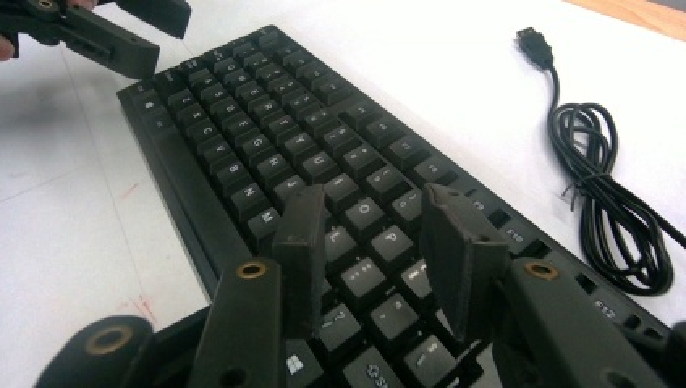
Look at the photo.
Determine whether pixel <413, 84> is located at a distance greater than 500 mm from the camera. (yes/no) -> No
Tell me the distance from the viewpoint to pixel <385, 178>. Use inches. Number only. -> 6.6
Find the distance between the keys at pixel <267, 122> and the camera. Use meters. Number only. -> 0.203
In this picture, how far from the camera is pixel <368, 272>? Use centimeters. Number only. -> 13.9
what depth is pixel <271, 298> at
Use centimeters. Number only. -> 6.1
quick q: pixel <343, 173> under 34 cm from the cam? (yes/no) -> Yes
